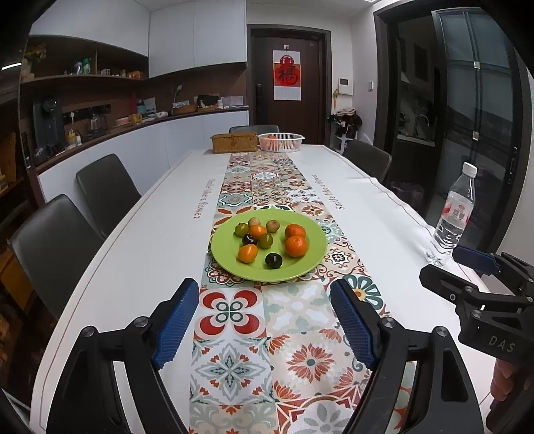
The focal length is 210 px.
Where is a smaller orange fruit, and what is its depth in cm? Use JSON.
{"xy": [248, 253], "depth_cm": 34.0}
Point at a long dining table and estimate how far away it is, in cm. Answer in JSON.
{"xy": [150, 253], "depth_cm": 38.3}
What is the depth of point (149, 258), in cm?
36.9
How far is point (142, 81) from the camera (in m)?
1.443
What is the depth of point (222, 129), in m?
1.830
